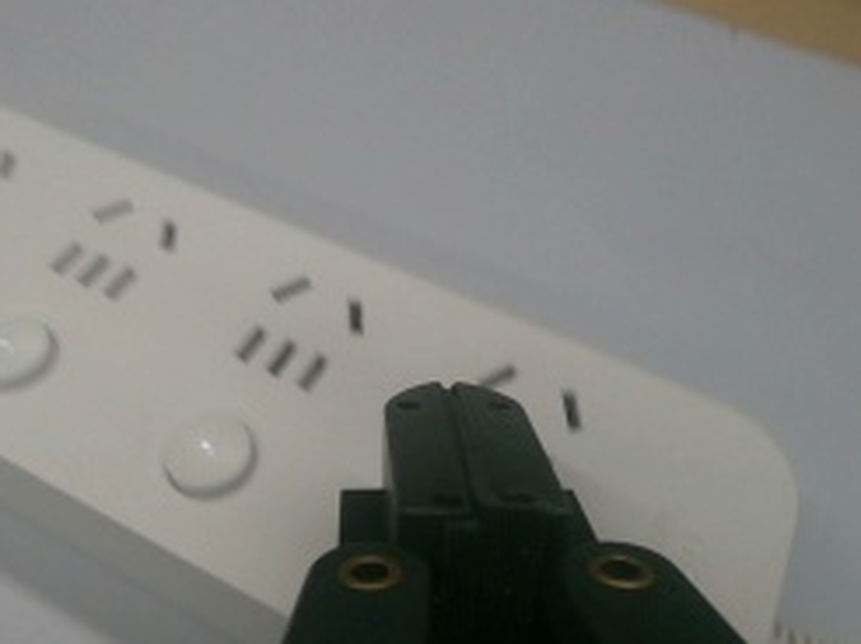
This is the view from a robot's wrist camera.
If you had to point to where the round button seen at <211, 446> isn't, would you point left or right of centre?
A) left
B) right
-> B
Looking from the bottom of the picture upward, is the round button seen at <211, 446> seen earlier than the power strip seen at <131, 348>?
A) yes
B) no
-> A
